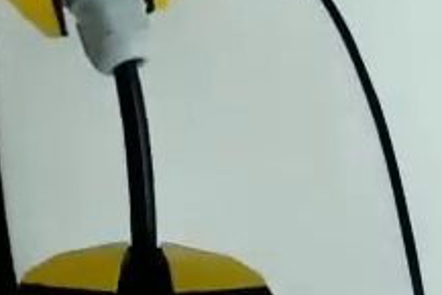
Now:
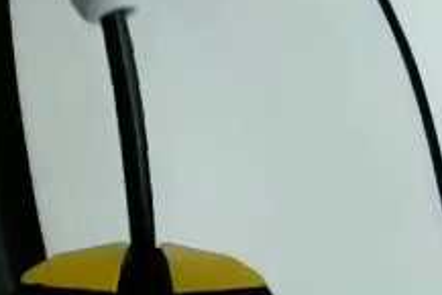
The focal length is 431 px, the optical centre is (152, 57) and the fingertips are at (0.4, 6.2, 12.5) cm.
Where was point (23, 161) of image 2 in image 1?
out of view
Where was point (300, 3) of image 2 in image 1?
[271, 51]
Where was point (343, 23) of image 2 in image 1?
[311, 70]
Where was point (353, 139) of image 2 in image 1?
[316, 180]
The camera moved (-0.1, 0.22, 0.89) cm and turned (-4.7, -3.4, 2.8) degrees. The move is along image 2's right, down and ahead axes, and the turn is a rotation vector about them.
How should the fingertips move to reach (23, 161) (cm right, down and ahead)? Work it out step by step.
In image 1: out of view, so can't triangulate
Depth ≈ 17.9 cm
Right of the camera ≈ -5.7 cm
Down from the camera ≈ 4.6 cm
Offset = (right, down, depth) − fingertips = (-5.7, 4.6, 17.9) − (0.4, 6.2, 12.5) = (-6.1, -1.6, 5.4) cm
Between the fingers? no
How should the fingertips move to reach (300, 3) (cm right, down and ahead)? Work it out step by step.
In image 1: (271, 51)
Lens distortion: small
With the camera's turn undone = (271, 51) rotated by (4.7, 3.4, -2.8) degrees = (298, 8)
Shift in y = 8 − 3 = 5 px, too small to triangulate
Depth ≈ 25.0 cm
Right of the camera ≈ 9.0 cm
Down from the camera ≈ -3.3 cm
Offset = (right, down, depth) − fingertips = (9.0, -3.3, 25.0) − (0.4, 6.2, 12.5) = (8.6, -9.5, 12.5) cm
Between the fingers? no
